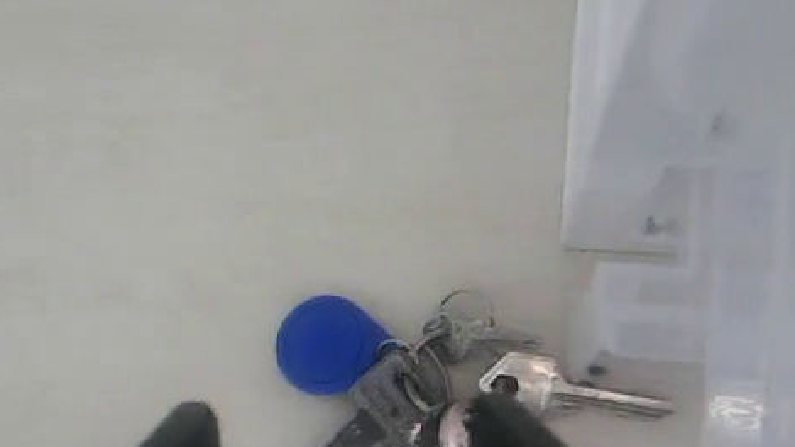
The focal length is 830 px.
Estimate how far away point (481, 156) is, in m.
0.275
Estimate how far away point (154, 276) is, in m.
0.285
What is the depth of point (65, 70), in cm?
31.4
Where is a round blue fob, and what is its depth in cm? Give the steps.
Pixel: (330, 341)
Edges: (289, 381), (361, 309)
Size in pixels = √((361 - 289)² + (381 - 309)²) = 102 px
Actual size ≈ 3.1 cm
Depth = focal length · actual size / size in pixels = 830 · 3.1 / 102 = 25.2 cm
